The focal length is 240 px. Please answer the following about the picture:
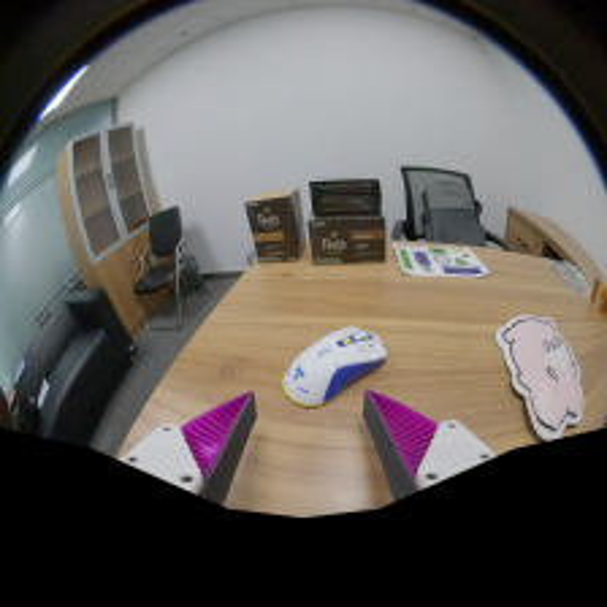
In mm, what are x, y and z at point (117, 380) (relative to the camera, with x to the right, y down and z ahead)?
(-1484, 621, 1358)

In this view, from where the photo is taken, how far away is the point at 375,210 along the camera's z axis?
0.470 meters

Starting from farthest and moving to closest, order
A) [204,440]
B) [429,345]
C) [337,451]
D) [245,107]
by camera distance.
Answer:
[245,107], [429,345], [337,451], [204,440]

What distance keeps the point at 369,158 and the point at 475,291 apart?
1424 millimetres

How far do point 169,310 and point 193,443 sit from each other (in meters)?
2.383

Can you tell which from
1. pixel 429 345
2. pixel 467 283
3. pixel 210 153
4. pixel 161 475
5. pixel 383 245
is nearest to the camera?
pixel 161 475

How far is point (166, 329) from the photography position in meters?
1.851

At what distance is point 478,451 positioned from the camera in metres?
0.060

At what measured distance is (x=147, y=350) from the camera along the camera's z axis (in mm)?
1638

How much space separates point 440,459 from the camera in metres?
0.065

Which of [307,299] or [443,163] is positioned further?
[443,163]

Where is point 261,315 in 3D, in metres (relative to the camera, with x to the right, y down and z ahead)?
(-0.076, 0.023, 0.418)

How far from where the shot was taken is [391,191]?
1488mm

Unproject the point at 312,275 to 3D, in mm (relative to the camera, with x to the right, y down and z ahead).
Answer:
(19, -60, 510)

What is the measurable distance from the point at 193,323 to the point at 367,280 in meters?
1.766

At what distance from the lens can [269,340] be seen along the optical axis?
362 millimetres

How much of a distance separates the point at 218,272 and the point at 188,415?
7.446 ft

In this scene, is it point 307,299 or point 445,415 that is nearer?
point 445,415

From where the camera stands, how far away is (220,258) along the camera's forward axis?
224.6 centimetres

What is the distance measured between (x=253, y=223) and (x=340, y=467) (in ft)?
1.736

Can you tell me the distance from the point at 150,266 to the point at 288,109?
194.5 centimetres

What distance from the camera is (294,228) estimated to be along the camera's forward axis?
0.529 meters

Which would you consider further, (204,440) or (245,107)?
(245,107)
